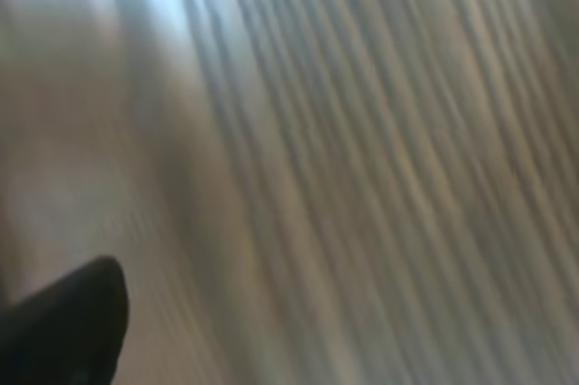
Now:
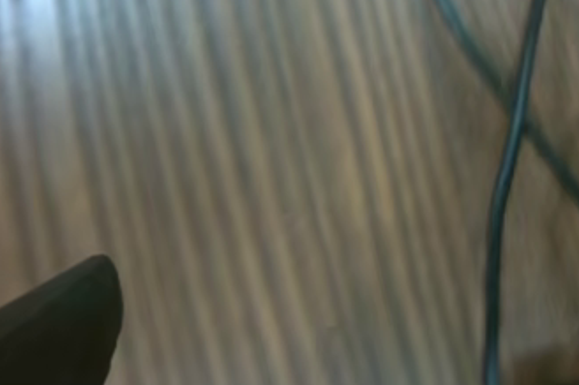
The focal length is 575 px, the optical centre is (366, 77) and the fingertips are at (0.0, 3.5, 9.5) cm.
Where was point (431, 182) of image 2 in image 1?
[541, 78]
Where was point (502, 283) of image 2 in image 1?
out of view
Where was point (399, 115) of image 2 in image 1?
[508, 27]
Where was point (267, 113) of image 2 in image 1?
[401, 40]
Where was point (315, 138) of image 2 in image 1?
[442, 54]
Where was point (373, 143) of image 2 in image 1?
[489, 53]
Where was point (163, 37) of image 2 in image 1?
out of view
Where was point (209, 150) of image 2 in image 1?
[361, 76]
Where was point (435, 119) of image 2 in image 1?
[538, 27]
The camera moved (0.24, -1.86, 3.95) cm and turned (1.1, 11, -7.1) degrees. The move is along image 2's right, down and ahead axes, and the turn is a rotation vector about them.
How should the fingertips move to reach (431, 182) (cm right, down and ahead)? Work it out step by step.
In image 1: (541, 78)
Lens distortion: small
With the camera's turn undone = (541, 78) rotated by (-1.1, -11, 7.1) degrees = (424, 103)
Shift in y = 103 - 182 = -79 px
Pixels from centre = 103 - 77 = 26 px
Depth = (focal length · move down - pixels from centre · move ahead) / shift = (575 · (-1.86) - 26 · 3.95) / (-79) = (-1069.5 - 102.7) / (-79) = -1172.2 / (-79) = 14.8 cm
Right of the camera = (x - centre x) · depth / focal length = (431 - 366) · 14.8 / 575 = 1.7 cm
Down from the camera = (y - centre y) · depth / focal length = (182 - 77) · 14.8 / 575 = 2.7 cm
Offset = (right, down, depth) - fingertips = (1.7, 2.7, 14.8) - (0.0, 3.5, 9.5) = (1.7, -0.8, 5.3) cm
Between the fingers? no
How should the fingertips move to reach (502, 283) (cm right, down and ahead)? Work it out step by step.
In image 1: out of view, so can't triangulate
Depth ≈ 14.5 cm
Right of the camera = (x - centre x) · depth / focal length = (502 - 366) · 14.5 / 575 = 3.4 cm
Down from the camera = (y - centre y) · depth / focal length = (283 - 77) · 14.5 / 575 = 5.2 cm
Offset = (right, down, depth) - fingertips = (3.4, 5.2, 14.5) - (0.0, 3.5, 9.5) = (3.4, 1.7, 5.0) cm
Between the fingers? no
